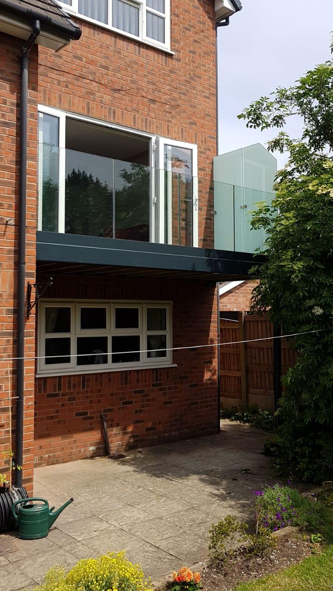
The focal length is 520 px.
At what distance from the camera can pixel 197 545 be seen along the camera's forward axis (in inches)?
210

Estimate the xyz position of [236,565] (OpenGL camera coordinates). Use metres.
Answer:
(0.63, -2.44, -4.75)

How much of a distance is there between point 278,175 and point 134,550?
612 cm

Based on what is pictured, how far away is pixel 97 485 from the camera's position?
7.38 m

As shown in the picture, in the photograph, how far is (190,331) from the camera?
34.3ft

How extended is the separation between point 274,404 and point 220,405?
1907mm

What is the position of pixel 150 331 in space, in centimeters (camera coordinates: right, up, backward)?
(-31, -67, -987)

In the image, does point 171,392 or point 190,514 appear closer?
point 190,514

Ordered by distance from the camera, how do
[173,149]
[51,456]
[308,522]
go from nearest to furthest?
[308,522] < [51,456] < [173,149]

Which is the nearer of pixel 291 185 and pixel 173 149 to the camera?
pixel 291 185

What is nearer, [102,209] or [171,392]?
[102,209]

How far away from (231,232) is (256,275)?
1.22 meters

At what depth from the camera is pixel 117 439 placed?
9.21m

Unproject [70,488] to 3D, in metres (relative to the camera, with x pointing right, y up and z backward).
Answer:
(-1.31, -2.64, -7.20)

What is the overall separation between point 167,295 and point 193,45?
5.05m

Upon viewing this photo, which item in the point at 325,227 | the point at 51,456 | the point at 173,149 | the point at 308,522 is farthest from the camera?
the point at 173,149

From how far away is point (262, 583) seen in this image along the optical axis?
443cm

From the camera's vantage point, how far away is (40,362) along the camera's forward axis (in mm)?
8402

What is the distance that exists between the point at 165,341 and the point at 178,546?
5.08 m

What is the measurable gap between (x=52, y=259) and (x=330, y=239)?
12.3 feet

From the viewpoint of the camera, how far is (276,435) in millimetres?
8133

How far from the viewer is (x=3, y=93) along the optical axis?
244 inches

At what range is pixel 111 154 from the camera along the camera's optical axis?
11379 millimetres
